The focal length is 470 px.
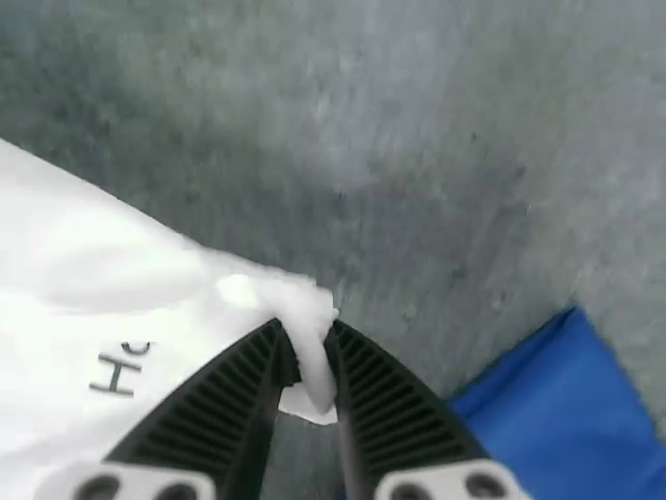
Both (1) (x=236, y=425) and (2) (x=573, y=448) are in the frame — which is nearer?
(1) (x=236, y=425)

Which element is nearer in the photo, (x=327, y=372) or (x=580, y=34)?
(x=327, y=372)

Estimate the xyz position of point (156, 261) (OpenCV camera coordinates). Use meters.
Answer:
(-0.054, 0.003, 0.137)

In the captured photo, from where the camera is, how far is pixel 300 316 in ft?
0.43

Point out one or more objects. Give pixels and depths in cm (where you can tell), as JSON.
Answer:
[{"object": "blue shirt", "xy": [562, 407], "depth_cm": 24.5}, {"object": "white shirt", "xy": [116, 282]}]

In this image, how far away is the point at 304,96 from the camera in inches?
8.59

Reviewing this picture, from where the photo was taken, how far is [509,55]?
0.24 metres

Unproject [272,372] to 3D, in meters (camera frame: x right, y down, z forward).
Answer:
(-0.017, 0.028, 0.110)

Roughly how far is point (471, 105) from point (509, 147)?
2.9 cm

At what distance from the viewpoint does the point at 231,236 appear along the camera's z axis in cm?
21.5

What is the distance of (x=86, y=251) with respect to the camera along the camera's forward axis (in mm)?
135

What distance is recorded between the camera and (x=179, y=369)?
0.14 meters

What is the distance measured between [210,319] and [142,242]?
0.098ft

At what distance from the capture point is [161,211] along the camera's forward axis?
8.17 inches

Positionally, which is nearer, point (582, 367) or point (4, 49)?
point (4, 49)

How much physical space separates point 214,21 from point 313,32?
4.4 cm

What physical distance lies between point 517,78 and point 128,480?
0.24m

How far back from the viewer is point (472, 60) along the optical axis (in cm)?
23.7
